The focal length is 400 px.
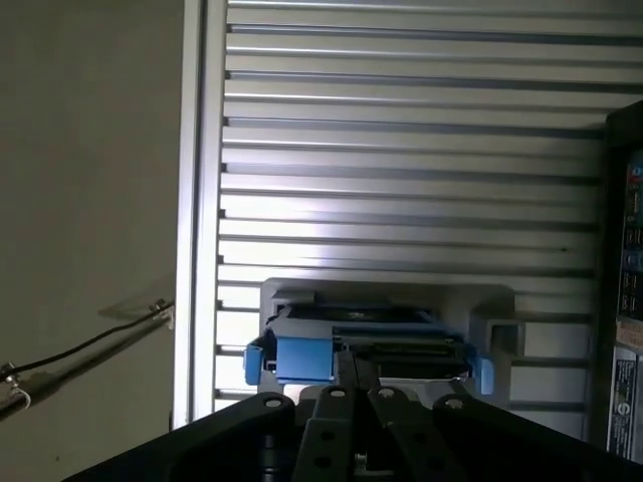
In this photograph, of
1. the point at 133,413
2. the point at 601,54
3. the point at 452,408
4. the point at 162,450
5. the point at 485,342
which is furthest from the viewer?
the point at 133,413

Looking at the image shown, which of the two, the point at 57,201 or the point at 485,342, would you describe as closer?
the point at 485,342

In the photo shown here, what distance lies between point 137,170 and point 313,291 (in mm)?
1014

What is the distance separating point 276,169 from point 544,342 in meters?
0.27

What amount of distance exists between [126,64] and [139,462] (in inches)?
52.96

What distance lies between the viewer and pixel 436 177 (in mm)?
339

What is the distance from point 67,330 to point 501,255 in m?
1.26

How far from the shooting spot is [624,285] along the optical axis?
0.31 m

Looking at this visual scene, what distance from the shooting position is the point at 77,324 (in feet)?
3.84

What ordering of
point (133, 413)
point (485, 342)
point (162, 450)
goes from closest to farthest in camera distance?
1. point (162, 450)
2. point (485, 342)
3. point (133, 413)

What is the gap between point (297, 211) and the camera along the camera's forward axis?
1.123ft

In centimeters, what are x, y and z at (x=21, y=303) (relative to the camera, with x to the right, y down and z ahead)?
(-90.6, 17.3, 118.9)

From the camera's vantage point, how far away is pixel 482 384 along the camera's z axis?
6.94 inches

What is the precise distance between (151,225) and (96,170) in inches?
9.34

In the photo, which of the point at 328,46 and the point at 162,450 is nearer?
the point at 162,450

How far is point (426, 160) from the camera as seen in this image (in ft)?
1.11

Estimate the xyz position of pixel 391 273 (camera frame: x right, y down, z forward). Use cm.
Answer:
(6.0, 2.3, 34.0)

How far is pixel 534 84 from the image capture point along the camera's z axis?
337 millimetres

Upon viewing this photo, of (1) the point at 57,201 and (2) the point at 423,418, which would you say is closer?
(2) the point at 423,418

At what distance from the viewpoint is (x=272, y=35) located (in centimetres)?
34.1

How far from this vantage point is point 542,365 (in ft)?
1.11

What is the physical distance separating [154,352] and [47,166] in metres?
0.65

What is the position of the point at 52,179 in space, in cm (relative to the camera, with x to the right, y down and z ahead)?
(-80.8, -20.3, 118.6)
